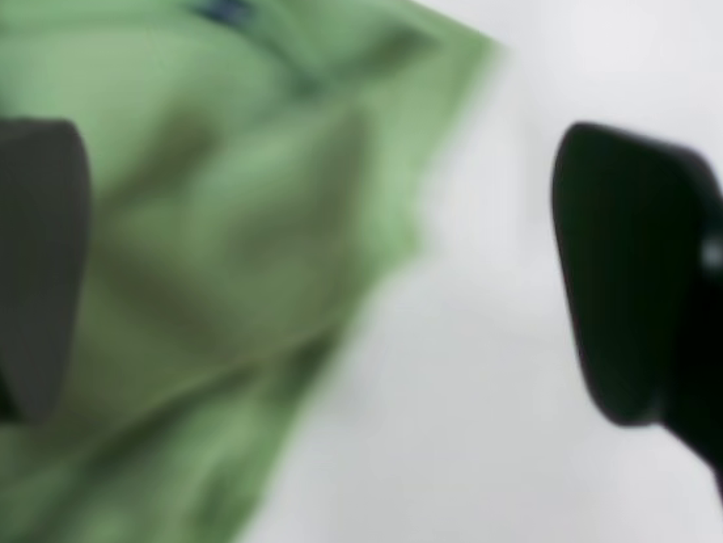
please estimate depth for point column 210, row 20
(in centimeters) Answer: The depth is 23.9 centimeters.
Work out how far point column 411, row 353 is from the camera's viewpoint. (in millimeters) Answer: 221 millimeters or so.
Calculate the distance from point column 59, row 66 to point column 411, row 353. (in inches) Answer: Around 6.0 inches.
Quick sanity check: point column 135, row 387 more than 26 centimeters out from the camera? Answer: nope
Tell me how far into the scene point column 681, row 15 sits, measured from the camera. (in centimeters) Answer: Maybe 24.2 centimeters.
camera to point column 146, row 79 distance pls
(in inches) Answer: I'd say 9.2 inches.
